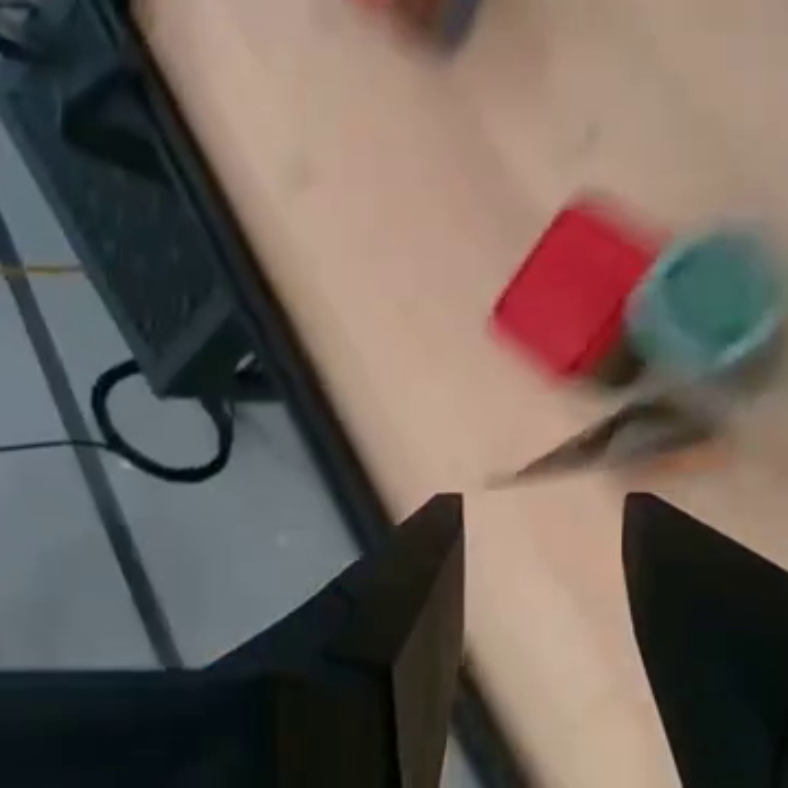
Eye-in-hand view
Which side of the image centre is crowded by the green-lidded jar near 705,311, right or left? Answer in JSON. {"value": "right"}
If the arm jogs its gripper a bit to the left in the camera image, does that move it toward or away from the green-lidded jar near 705,311? Answer in JSON. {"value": "away from"}
To slip past the red box near 572,290 without contact, should the gripper travel along the left or right part of the frame? Answer in JSON. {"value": "left"}
Suppose a robot must pull the red box near 572,290, not push it, so it ends up further off-centre in the image. Which side of the red box near 572,290 should the gripper hold, left or right? Answer in JSON. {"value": "right"}
